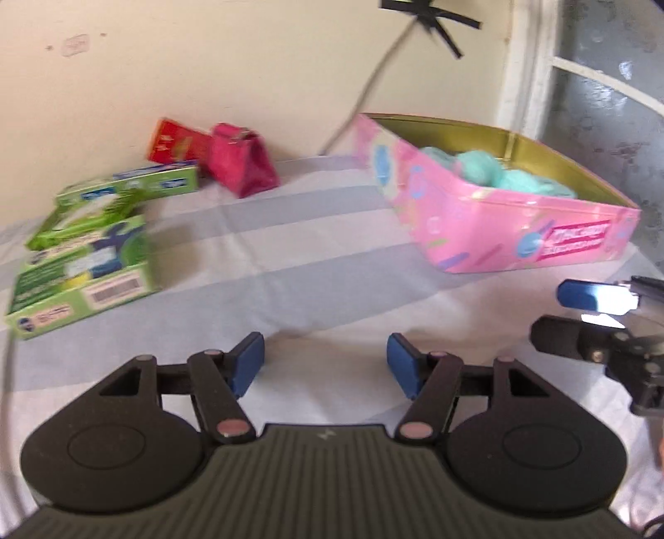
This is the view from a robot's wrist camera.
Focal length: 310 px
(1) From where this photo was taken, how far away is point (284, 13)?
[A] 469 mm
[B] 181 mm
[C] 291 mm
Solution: C
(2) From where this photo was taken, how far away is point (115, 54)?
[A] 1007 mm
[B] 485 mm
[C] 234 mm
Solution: C
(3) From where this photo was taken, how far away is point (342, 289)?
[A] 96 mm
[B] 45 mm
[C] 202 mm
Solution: C
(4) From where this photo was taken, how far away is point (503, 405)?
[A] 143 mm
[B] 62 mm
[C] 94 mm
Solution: B
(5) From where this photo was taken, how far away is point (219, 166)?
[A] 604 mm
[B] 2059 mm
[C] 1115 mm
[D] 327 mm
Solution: D
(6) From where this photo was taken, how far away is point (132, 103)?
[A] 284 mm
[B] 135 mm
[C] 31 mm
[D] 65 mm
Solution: A
